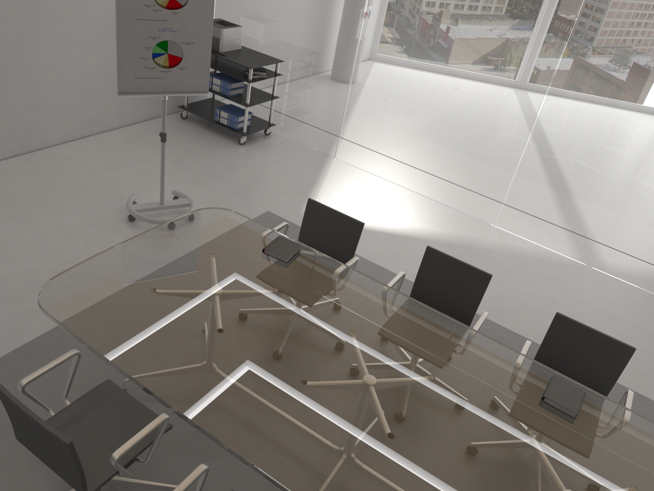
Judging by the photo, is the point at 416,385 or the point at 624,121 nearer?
the point at 416,385

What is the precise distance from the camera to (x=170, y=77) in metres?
4.08

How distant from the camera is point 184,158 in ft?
18.5

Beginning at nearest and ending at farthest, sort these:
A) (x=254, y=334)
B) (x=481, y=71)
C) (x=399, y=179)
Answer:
(x=254, y=334) → (x=481, y=71) → (x=399, y=179)

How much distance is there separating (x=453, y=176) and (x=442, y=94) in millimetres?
803

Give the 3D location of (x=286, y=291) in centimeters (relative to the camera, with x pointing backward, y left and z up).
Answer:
(-295, 21, -24)

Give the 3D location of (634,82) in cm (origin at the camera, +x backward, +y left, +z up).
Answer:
(-450, -244, 129)

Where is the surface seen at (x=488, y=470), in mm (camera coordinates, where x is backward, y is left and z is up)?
(-2219, -634, -882)

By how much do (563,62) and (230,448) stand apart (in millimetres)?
4172

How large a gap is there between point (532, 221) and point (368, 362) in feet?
11.0

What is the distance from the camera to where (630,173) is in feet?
15.6

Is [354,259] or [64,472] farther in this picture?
[354,259]

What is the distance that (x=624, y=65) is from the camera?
14.7 feet

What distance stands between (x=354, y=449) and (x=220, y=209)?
6.03 feet

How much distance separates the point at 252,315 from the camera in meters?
2.74

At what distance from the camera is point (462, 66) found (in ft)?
16.9

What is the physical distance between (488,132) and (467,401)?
11.1 ft

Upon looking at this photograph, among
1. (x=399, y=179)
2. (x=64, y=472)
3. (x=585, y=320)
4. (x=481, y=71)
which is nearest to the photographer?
(x=64, y=472)

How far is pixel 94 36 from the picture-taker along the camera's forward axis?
5.24 m

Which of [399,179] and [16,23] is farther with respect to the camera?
[399,179]

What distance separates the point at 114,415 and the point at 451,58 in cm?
421

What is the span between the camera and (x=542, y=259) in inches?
205

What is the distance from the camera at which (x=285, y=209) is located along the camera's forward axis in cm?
514
